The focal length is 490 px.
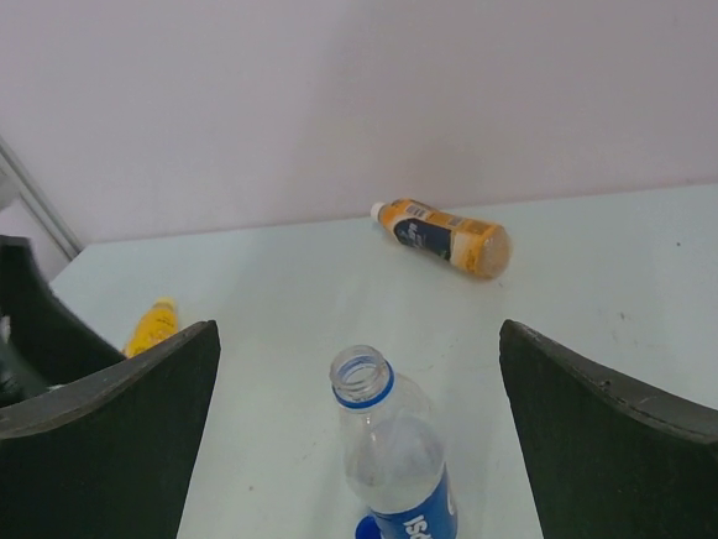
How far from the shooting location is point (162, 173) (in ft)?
2.67

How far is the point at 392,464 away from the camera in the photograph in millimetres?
236

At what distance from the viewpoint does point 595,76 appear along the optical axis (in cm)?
57.4

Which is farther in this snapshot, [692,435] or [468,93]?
[468,93]

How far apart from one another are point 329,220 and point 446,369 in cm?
37.3

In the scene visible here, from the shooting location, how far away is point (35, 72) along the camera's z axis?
740 millimetres

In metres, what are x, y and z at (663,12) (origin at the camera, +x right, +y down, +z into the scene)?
(0.329, -0.277, 0.520)

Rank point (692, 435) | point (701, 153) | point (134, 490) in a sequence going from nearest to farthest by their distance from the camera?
point (692, 435) → point (134, 490) → point (701, 153)

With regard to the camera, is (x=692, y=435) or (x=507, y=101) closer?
(x=692, y=435)

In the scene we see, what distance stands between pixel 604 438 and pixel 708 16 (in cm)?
61.8

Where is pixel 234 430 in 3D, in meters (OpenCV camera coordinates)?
(-0.133, 0.171, 0.510)

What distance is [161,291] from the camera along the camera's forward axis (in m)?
0.76

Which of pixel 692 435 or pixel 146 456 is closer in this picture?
pixel 692 435

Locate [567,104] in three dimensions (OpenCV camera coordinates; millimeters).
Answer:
(261, -206, 601)

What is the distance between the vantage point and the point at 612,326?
48.7 centimetres

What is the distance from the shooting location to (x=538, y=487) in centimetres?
11.7

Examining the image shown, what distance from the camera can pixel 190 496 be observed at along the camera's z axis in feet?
1.51

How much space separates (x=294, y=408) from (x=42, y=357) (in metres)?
0.26

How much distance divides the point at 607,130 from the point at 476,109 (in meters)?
0.17

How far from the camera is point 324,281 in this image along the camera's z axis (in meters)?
0.67

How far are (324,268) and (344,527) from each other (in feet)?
1.20

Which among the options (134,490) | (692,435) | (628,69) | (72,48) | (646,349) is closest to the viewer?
(692,435)

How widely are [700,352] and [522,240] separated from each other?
0.798 ft
